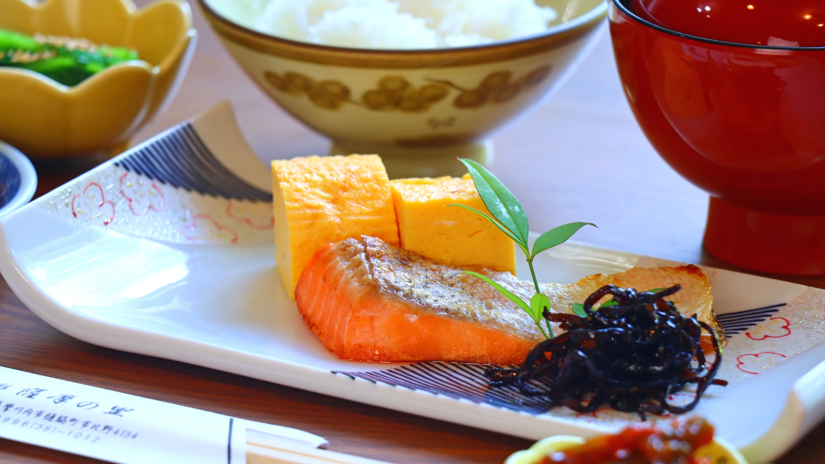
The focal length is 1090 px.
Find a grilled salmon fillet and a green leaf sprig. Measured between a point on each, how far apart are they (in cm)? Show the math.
Grilled salmon fillet: at (437, 305), depth ≈ 28.8 cm
Green leaf sprig: at (518, 233), depth ≈ 29.2 cm
Offset across the image ≈ 2.9 cm
Depth offset = 29.2 − 28.8 = 0.4 cm
Total distance = √(offset across the image² + depth offset²) = √(2.9² + 0.4²) = 2.9 cm
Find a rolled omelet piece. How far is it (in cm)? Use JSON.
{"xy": [326, 207], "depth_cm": 32.0}
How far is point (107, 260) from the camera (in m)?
0.323
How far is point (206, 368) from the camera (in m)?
0.284
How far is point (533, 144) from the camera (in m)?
0.450
